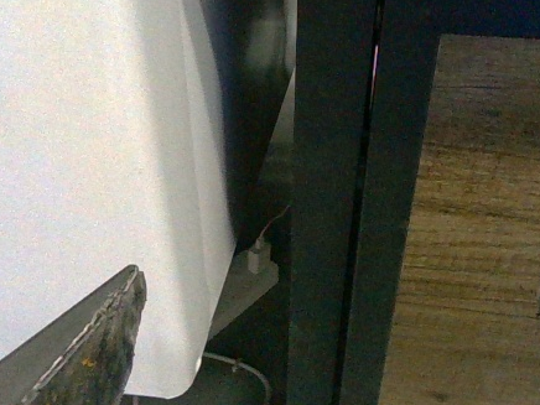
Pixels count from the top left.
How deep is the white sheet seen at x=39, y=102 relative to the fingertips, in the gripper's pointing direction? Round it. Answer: Roughly 12 cm
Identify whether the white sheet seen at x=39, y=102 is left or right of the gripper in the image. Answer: Left
